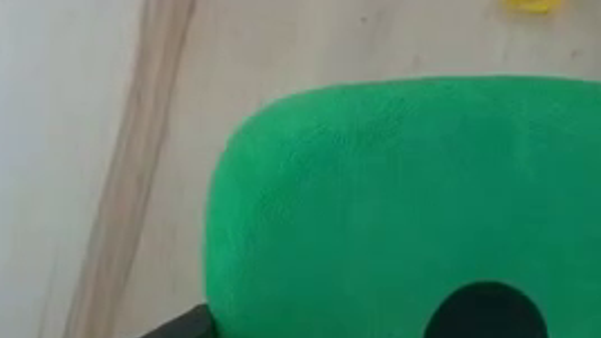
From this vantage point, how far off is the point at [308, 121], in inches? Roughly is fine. 4
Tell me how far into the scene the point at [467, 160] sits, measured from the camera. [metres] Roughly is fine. 0.10
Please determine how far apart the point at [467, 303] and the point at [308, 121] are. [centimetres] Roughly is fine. 3
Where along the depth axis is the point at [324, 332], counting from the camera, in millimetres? 97
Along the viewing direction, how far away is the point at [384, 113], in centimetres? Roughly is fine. 10
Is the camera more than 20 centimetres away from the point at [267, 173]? No.
